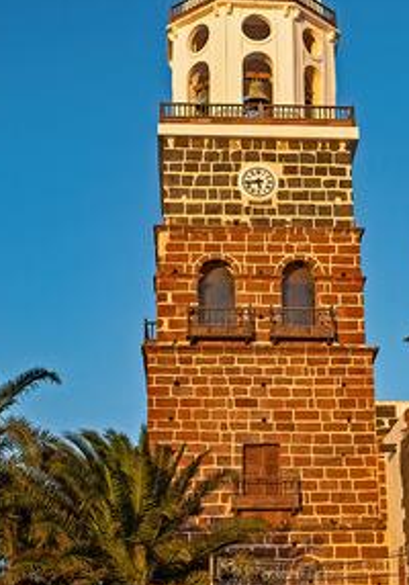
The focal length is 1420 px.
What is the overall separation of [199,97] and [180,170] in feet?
6.70

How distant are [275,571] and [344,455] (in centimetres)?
253

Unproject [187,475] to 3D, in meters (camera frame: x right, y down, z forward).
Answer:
(-0.28, 2.91, 22.41)

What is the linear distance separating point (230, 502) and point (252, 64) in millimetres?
8835

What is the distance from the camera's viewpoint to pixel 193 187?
88.2 feet

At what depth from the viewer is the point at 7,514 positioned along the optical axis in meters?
20.5

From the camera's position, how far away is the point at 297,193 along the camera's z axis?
27.0m

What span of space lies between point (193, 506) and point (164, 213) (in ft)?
21.5

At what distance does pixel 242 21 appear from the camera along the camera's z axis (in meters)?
27.6

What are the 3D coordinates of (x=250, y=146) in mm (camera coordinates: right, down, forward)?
(877, -2764, 27021)

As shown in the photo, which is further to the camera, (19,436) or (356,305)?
(356,305)

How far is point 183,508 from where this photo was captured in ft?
71.7

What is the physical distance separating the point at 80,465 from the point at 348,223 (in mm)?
8033

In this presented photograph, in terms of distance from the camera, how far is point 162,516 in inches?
831

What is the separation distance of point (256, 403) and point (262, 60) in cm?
699

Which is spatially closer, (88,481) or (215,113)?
(88,481)

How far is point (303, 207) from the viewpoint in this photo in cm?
2696

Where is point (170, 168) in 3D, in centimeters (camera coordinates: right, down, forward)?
(-63, -231, 2682)

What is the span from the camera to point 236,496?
24771mm

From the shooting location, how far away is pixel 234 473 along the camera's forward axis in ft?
81.0

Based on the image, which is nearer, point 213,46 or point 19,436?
point 19,436
